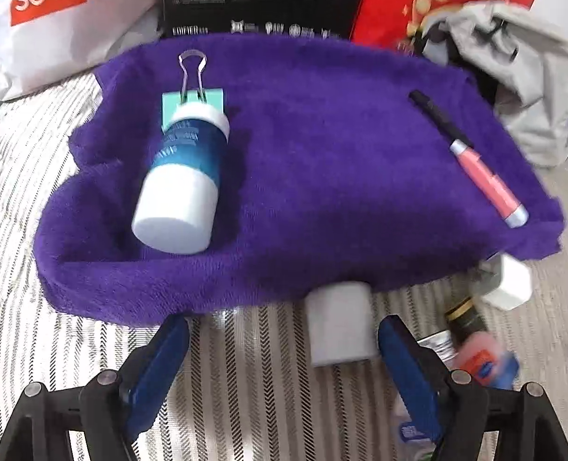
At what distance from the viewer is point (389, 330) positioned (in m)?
0.099

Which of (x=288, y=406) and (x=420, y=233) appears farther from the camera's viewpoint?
(x=420, y=233)

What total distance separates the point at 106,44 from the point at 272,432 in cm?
33.7

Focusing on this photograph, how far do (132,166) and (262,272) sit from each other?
0.338 ft

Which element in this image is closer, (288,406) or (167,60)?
(288,406)

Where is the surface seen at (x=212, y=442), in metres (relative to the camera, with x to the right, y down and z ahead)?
(-0.030, 0.090, 0.094)

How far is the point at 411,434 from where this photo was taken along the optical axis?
91 millimetres

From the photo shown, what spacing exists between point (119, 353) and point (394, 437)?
0.445 feet

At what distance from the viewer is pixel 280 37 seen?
0.676 ft

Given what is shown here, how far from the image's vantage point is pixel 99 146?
12.4 cm

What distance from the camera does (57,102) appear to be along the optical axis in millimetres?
194

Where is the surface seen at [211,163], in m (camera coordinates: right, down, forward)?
(-0.033, -0.031, 0.125)

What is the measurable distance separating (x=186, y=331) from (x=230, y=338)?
22 mm

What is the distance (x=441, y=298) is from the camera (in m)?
0.142

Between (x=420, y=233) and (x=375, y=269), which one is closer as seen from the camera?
(x=375, y=269)

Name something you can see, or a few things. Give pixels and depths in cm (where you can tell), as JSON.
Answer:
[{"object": "purple fleece cloth", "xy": [312, 180], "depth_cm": 16.6}, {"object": "mint-green binder clip", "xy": [193, 98]}, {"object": "teal label", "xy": [193, 142], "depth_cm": 12.5}, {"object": "small white cylindrical container", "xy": [340, 321], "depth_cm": 10.6}]

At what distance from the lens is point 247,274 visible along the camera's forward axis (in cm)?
10.0

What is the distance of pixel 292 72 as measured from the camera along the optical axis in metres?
0.223
